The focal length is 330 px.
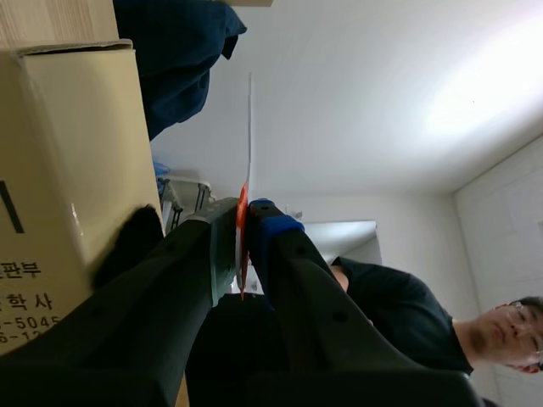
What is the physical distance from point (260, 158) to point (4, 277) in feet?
6.175

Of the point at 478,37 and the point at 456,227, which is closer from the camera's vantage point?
the point at 478,37

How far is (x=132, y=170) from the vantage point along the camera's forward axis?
0.173 metres

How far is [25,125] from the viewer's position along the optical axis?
0.336ft

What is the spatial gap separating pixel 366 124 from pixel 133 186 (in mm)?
1630

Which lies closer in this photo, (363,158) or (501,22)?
(501,22)

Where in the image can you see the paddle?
(249, 127)

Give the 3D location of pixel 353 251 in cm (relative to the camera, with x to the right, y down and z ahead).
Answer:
(70.6, 46.1, 306.2)

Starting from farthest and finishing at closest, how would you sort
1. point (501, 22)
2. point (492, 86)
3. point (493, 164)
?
point (493, 164) → point (492, 86) → point (501, 22)

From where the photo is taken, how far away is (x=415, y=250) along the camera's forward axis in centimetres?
248.8

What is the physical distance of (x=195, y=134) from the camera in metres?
1.724

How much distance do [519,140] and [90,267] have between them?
7.366 feet

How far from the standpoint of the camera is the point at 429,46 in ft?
3.934

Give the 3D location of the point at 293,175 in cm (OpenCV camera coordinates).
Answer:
(11.0, -17.1, 223.4)

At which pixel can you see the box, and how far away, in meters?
(68, 170), 0.117 meters

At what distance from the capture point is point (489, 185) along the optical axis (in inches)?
85.36

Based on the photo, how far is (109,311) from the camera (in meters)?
0.063

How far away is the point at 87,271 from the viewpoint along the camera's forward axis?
0.129m

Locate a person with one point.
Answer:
[416, 326]

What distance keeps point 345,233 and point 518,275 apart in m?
1.186
